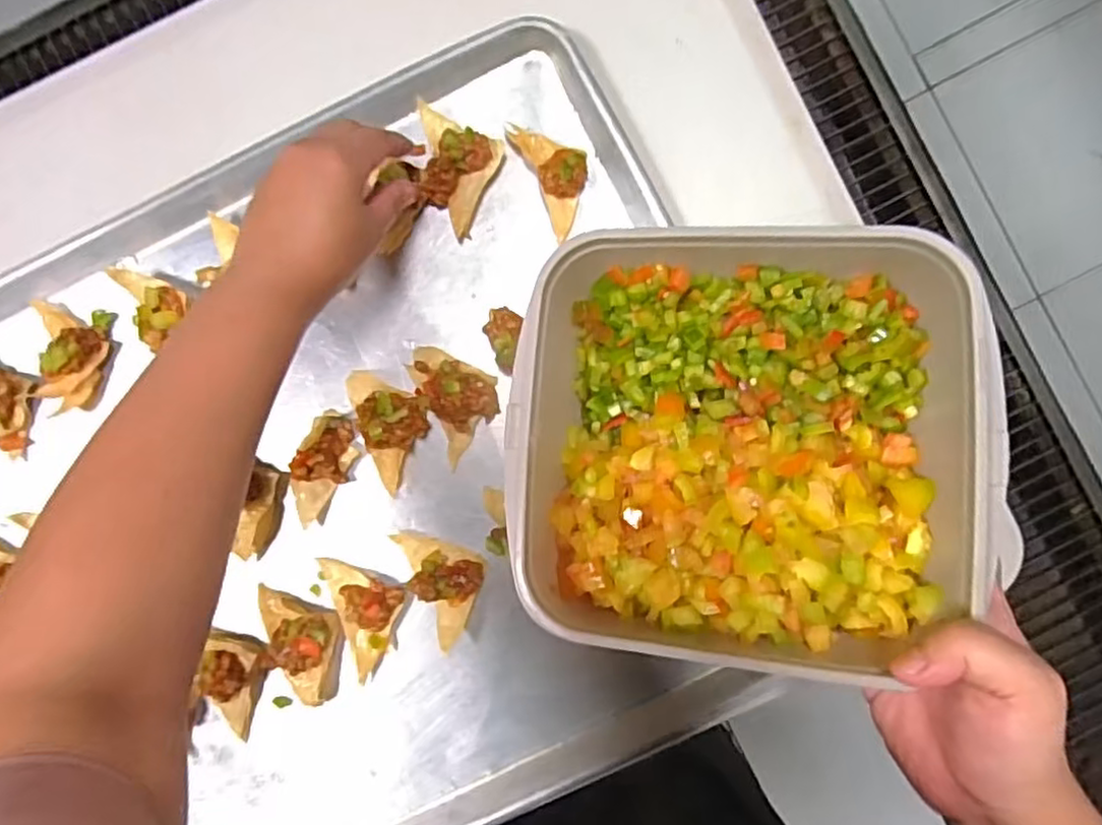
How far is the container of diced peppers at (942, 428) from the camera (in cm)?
32.8
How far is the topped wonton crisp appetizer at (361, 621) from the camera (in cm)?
45.2
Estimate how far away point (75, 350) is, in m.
0.45
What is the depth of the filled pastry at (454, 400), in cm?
44.0
